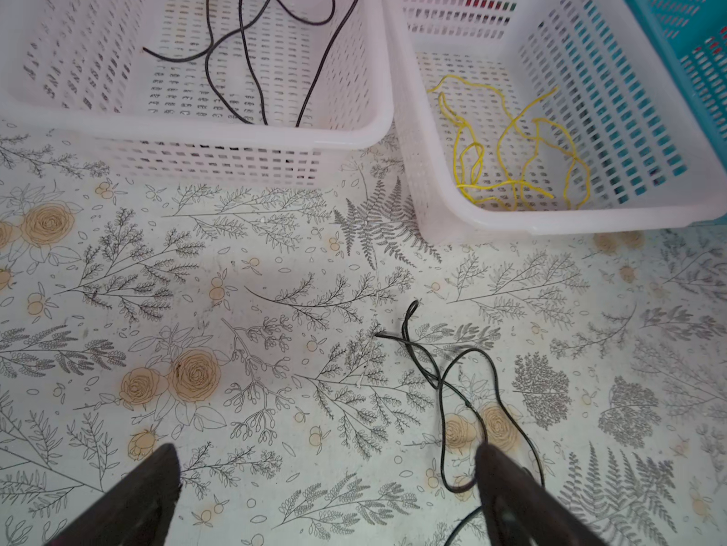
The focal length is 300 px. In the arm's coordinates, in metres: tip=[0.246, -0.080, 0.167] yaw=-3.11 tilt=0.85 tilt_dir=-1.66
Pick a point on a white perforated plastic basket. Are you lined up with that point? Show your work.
White perforated plastic basket: at (68, 73)
Going straight down, the gripper lands at: (298, 434)
Error right in the image ≈ -0.191 m
Error up in the image ≈ 0.246 m
Image right, in the arm's axes = (cos(yaw), sin(yaw)) = (cos(-3.11), sin(-3.11)) = (-1.000, -0.032)
Image up, in the arm's axes = (-sin(yaw), cos(yaw)) = (0.032, -1.000)
Move = error right × image right + error up × image up = -0.191 × (-1.000, -0.032) + 0.246 × (0.032, -1.000) = (0.199, -0.240) m
New position = tip + move = (0.246, -0.080) + (0.199, -0.240) = (0.445, -0.320) m
Distance to move = √(0.199² + (-0.240)²) = 0.312 m
Lined up (within 0.02 m)? 0.312 ≥ 0.02, so no
